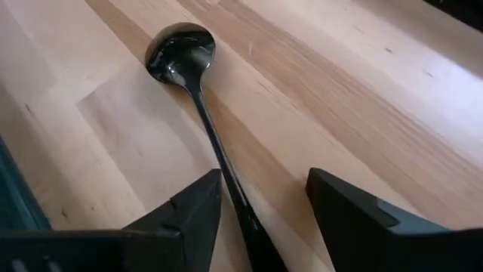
[INFO] hand-frame displacement to the bowl at (180, 47): 0.04 m left, 0.05 m up and 0.03 m forward
